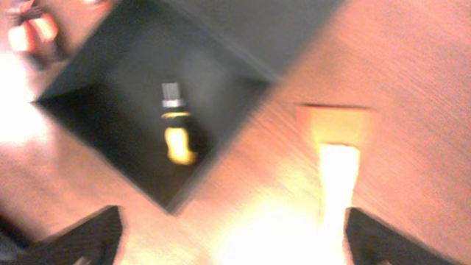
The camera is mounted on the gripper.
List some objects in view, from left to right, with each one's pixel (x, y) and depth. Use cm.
1. black box: [109, 95]; 33.4 cm
2. yellow and black screwdriver: [176, 115]; 33.4 cm

